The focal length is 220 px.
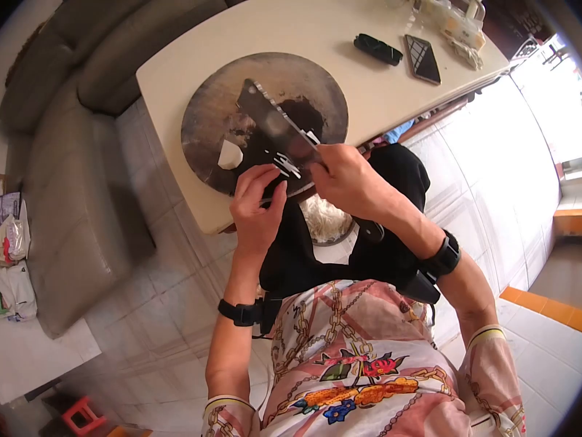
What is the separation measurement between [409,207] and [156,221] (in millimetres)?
1046

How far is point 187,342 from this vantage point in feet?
2.922

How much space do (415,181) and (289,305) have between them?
1.118ft

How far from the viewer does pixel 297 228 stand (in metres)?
0.590

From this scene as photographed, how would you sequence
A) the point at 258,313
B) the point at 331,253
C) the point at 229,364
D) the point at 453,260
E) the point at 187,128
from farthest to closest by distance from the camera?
the point at 331,253 > the point at 187,128 > the point at 258,313 > the point at 229,364 > the point at 453,260

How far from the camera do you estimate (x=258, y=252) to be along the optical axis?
1.077 feet

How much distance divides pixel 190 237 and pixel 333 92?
82.1cm

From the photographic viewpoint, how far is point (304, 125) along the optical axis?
0.355m

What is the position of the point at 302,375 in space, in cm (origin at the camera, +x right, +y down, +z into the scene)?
(1.6, 17.7, 20.9)

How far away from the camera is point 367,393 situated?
17.3 cm

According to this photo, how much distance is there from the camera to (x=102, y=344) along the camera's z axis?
97.0cm

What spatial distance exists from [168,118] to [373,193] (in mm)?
1043

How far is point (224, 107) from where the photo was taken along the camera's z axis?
14.58 inches

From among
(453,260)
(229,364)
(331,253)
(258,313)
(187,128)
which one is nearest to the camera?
(453,260)

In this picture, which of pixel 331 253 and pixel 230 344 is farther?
pixel 331 253

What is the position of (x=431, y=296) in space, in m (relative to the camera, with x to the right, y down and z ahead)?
(0.182, 0.096, 0.233)

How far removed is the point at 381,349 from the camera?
0.798 ft

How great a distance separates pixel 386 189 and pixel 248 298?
0.246m

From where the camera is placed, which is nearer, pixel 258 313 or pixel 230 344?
pixel 230 344

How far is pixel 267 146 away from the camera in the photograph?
14.14 inches

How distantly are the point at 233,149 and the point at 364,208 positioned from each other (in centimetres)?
22.1

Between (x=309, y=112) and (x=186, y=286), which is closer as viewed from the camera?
(x=309, y=112)

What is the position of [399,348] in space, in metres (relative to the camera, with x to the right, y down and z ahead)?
(0.142, 0.162, 0.225)
